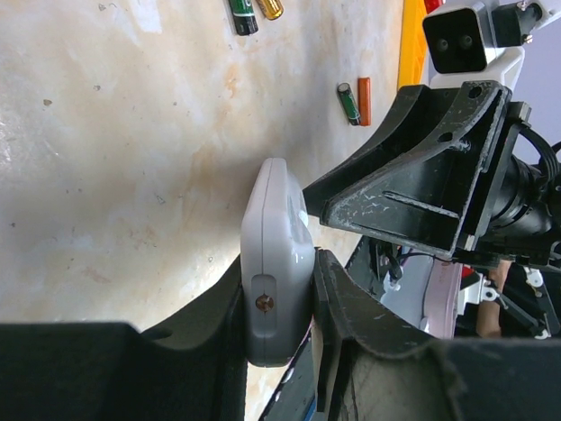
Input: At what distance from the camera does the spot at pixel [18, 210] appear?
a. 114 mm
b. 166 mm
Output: a.
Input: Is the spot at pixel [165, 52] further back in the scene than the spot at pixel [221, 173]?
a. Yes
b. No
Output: b.
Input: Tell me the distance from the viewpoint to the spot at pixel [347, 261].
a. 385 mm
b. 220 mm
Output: a.
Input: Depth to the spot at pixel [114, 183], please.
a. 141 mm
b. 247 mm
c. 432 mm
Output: a.
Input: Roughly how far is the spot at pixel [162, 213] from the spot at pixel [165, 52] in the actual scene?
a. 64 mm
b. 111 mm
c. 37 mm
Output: a.
